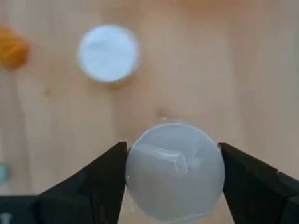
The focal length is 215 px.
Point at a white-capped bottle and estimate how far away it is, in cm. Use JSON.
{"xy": [175, 172], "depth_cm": 9.2}
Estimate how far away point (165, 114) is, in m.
0.234
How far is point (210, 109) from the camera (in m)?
0.238
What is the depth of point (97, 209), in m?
0.066
